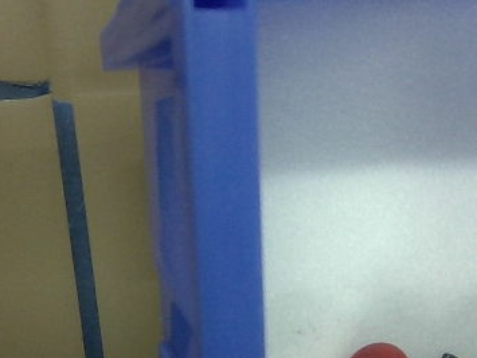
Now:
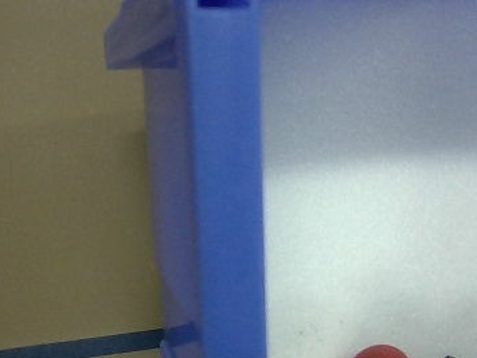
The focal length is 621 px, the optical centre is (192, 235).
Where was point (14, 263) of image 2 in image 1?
out of view
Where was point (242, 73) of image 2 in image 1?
moved
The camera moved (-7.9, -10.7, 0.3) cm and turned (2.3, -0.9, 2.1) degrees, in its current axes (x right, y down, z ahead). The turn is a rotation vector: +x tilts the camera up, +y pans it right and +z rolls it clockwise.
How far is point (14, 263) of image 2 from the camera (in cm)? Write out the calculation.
In image 1: out of view, so can't triangulate
Depth ≈ 30.0 cm
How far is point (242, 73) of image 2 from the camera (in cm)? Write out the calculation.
In image 1: it moved, so can't triangulate
Depth ≈ 9.2 cm
